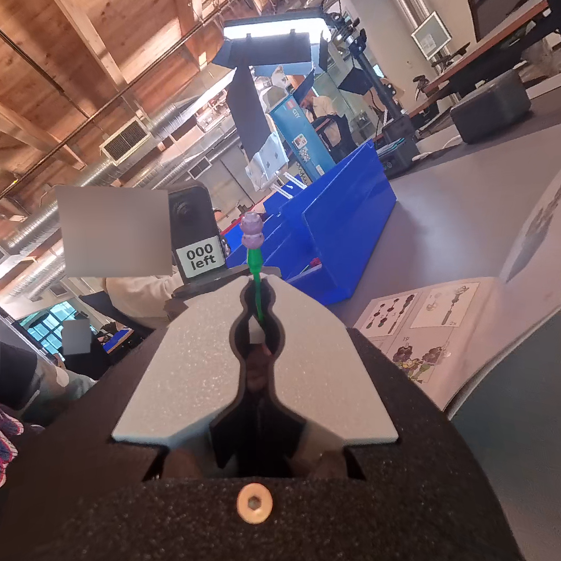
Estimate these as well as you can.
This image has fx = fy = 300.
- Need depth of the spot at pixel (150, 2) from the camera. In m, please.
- about 3.52 m
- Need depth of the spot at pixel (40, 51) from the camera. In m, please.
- about 3.00 m
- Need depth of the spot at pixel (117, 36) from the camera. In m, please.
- about 3.55 m
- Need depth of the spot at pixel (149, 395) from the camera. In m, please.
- about 0.07 m
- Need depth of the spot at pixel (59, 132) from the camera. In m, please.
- about 4.04 m
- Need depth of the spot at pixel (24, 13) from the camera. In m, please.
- about 2.63 m
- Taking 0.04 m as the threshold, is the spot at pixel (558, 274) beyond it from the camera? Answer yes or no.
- yes
